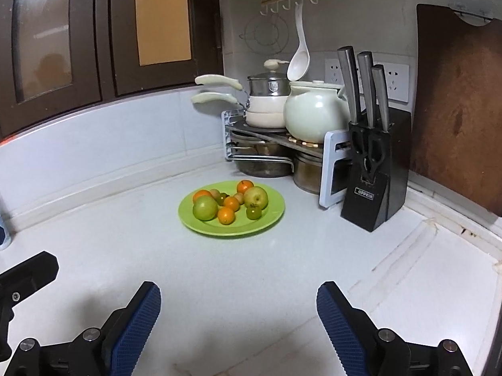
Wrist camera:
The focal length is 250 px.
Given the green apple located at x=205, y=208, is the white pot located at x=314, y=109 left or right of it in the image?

right

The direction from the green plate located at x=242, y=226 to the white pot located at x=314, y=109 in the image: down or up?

up

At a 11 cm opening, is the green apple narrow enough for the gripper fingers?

Yes

